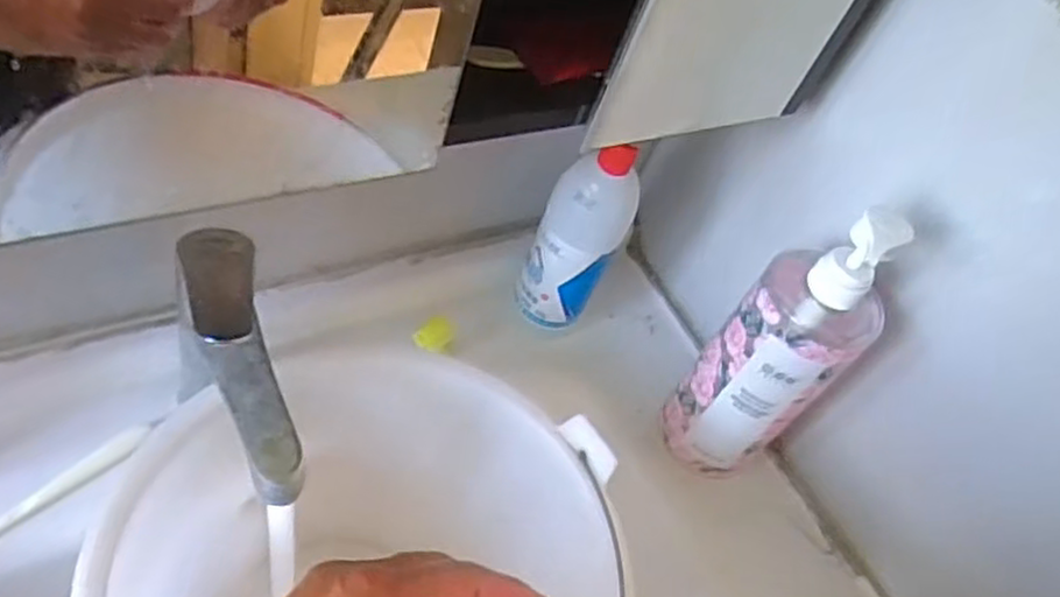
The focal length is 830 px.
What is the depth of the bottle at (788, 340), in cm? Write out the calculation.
Opposite edges: (903, 217), (671, 452)
Actual size ≈ 23.5 cm
Size in the image = √((903 − 671)² + (452 − 217)²) = 330 px
Distance from the camera = focal length × actual size / size in the image = 830 × 23.5 / 330 = 59.1 cm
